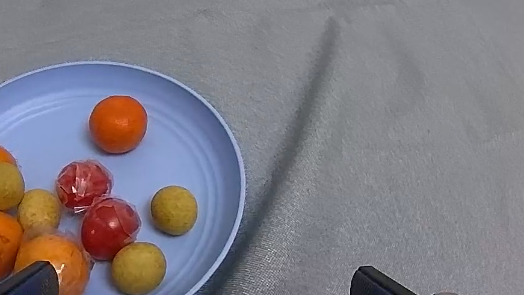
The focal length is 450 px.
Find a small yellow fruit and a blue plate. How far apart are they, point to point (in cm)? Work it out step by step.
Small yellow fruit: at (141, 262), depth ≈ 22.0 cm
Blue plate: at (36, 115), depth ≈ 30.3 cm
Offset in the image plane ≈ 12.0 cm
Depth offset = 30.3 − 22.0 = 8.3 cm
Distance = √(offset in the image plane² + depth offset²) = √(12.0² + 8.3²) = 14.6 cm
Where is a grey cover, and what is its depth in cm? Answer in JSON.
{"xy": [441, 112], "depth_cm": 33.2}
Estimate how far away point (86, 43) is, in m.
0.369
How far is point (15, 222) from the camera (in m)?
0.223
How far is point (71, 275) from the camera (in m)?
0.203
